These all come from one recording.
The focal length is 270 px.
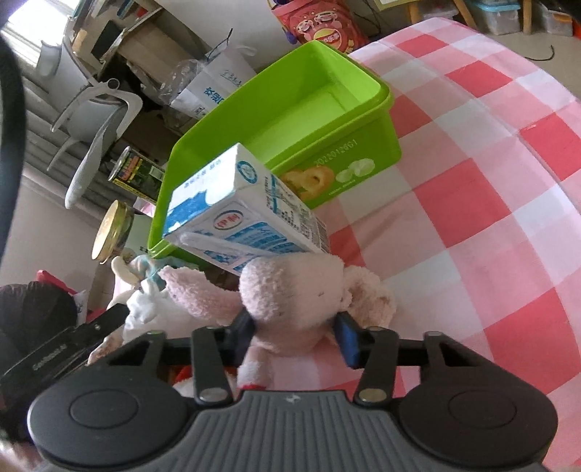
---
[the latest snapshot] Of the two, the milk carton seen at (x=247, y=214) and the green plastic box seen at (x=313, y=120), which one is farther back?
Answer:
green plastic box
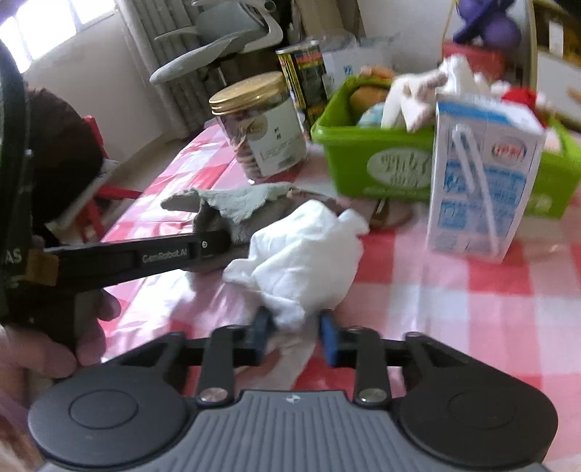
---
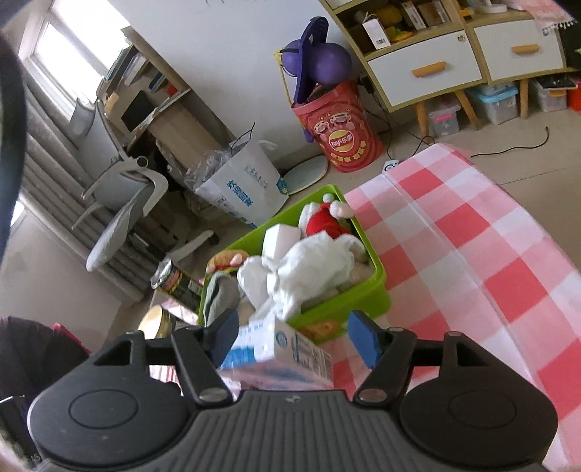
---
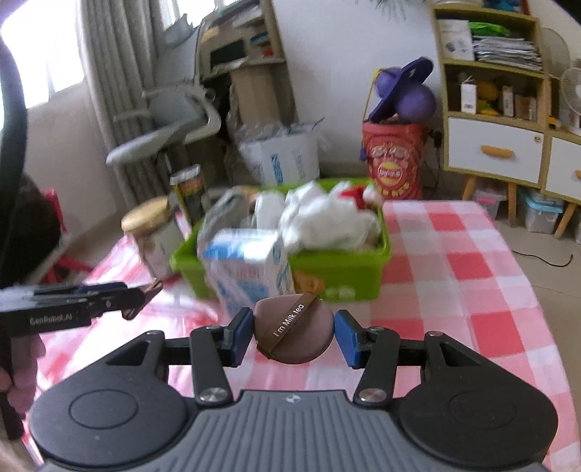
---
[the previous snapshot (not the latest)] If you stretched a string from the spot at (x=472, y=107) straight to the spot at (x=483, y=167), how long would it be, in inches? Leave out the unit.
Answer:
11.5
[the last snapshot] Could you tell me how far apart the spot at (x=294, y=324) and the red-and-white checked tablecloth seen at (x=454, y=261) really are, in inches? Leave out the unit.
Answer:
10.6
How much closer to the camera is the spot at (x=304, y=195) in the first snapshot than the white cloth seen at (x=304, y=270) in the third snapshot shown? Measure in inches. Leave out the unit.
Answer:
1.5
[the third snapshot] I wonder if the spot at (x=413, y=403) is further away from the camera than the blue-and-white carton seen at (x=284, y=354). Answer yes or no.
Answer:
No
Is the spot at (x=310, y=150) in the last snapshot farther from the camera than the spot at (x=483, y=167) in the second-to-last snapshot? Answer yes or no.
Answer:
Yes
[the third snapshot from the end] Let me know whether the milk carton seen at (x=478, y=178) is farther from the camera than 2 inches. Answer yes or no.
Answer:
Yes
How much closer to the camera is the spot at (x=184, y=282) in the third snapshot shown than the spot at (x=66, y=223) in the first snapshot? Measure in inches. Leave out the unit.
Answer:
34.1
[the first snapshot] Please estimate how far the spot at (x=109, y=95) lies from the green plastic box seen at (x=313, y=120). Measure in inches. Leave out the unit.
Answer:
42.2
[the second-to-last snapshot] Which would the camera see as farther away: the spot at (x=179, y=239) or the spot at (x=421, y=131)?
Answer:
spot at (x=179, y=239)
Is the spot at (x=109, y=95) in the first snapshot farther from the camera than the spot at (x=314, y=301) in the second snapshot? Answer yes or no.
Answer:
Yes
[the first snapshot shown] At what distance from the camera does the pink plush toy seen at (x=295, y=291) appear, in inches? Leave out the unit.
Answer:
4.7
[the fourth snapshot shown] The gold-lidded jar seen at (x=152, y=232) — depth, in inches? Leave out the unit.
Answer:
13.6
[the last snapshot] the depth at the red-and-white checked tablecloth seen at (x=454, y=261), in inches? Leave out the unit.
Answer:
12.0
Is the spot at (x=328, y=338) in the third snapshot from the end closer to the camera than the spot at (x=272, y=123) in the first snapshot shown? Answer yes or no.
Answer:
Yes
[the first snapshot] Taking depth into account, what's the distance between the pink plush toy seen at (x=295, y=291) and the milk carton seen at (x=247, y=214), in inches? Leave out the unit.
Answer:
2.0
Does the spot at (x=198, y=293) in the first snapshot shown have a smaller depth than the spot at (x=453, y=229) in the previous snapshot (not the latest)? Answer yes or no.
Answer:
Yes
